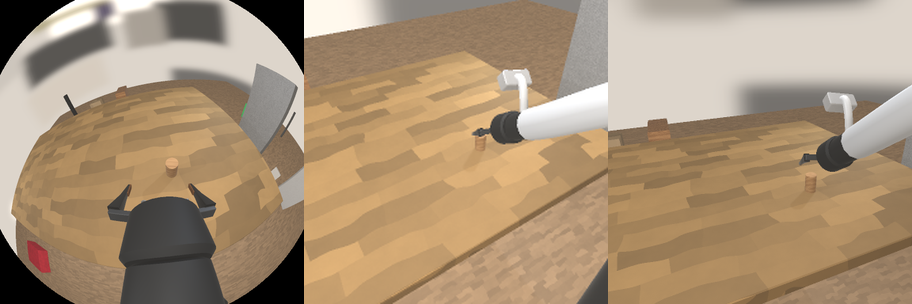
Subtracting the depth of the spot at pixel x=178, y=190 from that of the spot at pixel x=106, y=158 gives 10 cm.
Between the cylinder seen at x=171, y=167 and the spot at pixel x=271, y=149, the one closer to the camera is the cylinder seen at x=171, y=167.
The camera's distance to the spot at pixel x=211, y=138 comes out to 33 cm.
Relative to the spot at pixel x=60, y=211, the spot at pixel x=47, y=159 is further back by 18 cm.
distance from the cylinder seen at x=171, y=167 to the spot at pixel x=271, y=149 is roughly 252 cm
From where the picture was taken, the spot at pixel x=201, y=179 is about 25 cm away.
